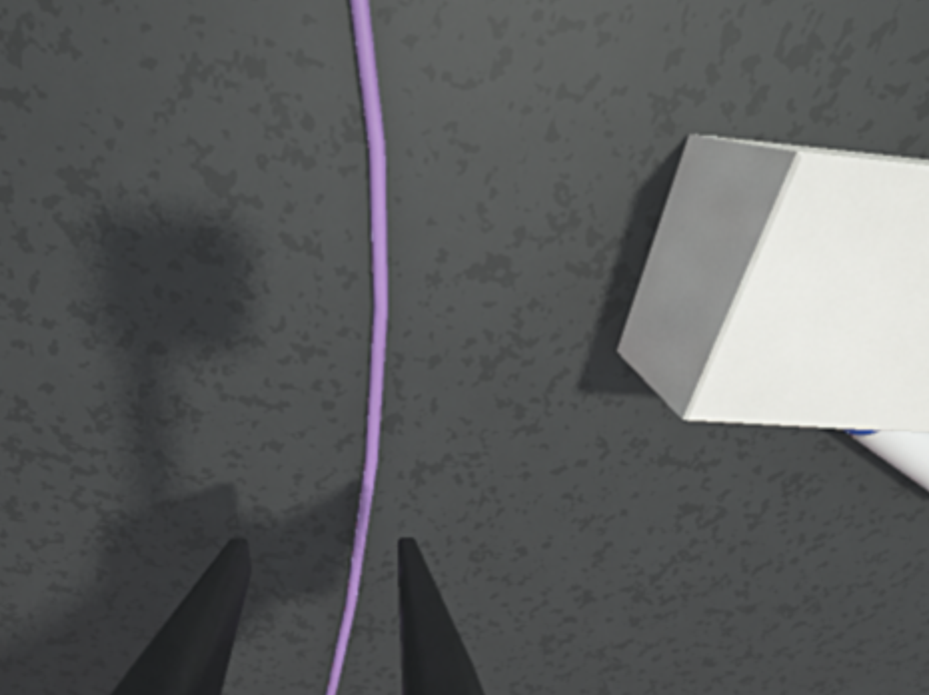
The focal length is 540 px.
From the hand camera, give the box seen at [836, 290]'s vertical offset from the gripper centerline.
I'd say 7.1 centimeters up.

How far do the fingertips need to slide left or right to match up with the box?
My estimate is 11.7 centimeters right.

